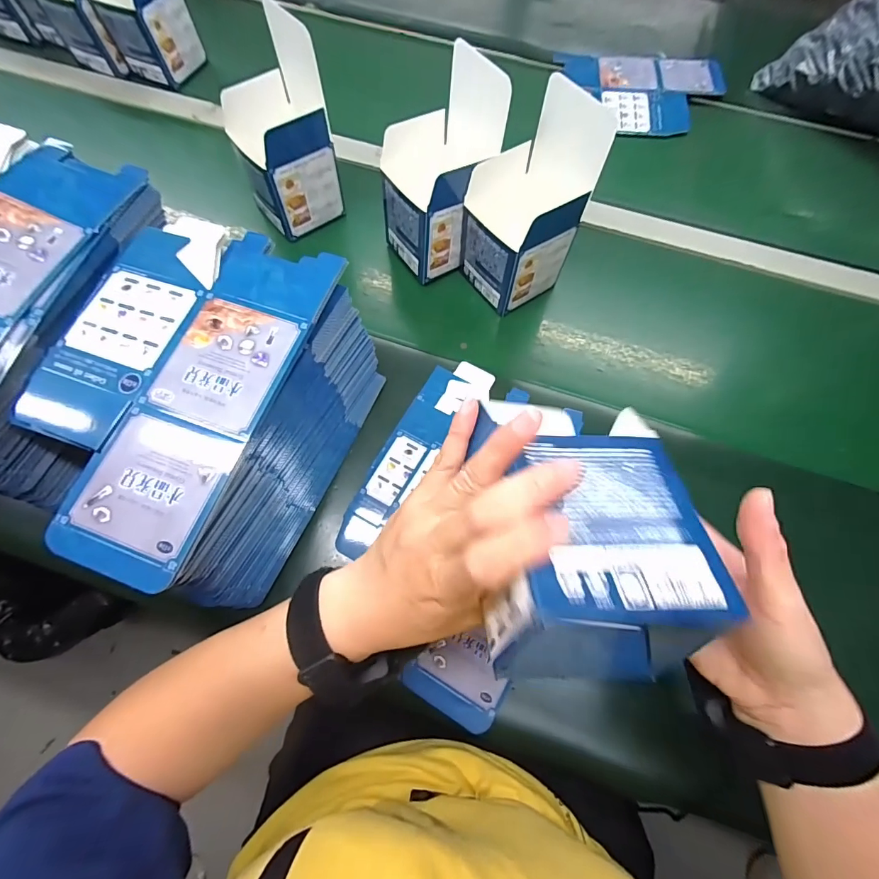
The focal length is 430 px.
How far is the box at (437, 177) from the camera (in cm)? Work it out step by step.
Opposite edges: (475, 48), (400, 258)
Real size ~ 23.1 cm
Apparent size = sqrt((475 - 400)**2 + (258 - 48)**2) = 223 px
Depth = focal length * real size / apparent size = 430 * 23.1 / 223 = 44.5 cm
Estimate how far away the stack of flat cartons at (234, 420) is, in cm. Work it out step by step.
Opposite edges: (337, 256), (141, 593)
Real size ~ 30.4 cm
Apparent size = sqrt((337 - 141)**2 + (593 - 256)**2) = 390 px
Depth = focal length * real size / apparent size = 430 * 30.4 / 390 = 33.5 cm
